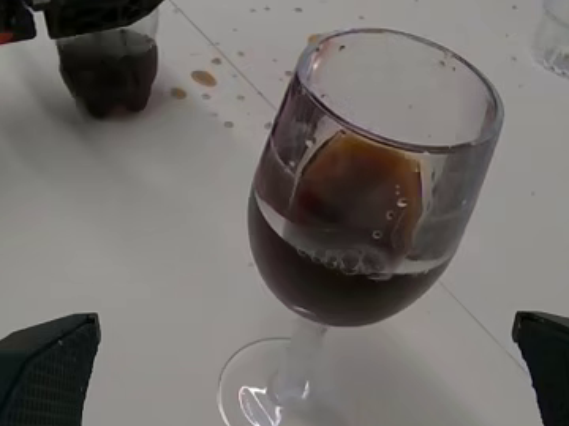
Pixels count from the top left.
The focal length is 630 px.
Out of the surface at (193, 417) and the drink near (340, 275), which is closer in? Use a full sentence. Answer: Looking at the surface at (193, 417) and the drink near (340, 275), what sits nearer the lens is the drink near (340, 275).
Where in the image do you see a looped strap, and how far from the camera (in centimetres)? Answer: The camera can't see the looped strap from here.
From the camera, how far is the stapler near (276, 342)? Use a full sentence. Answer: I don't see a stapler.
